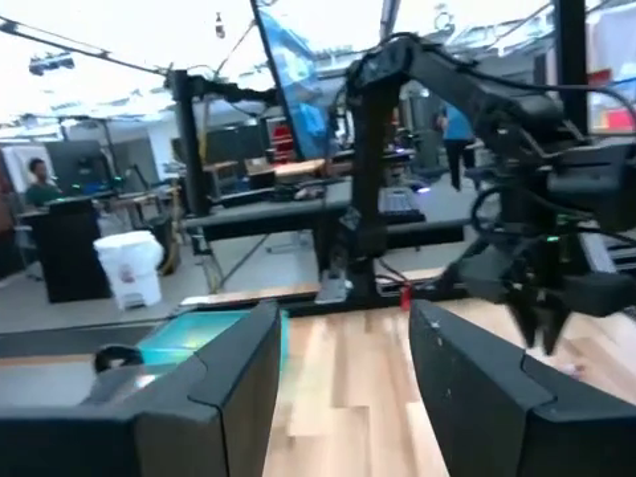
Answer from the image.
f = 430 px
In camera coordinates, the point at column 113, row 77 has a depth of 187.2 inches.
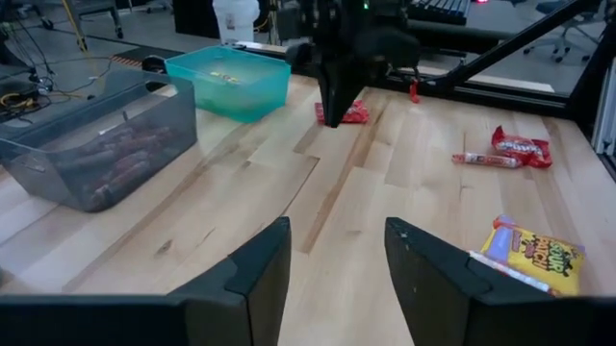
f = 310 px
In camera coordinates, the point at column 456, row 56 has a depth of 32.7 inches.
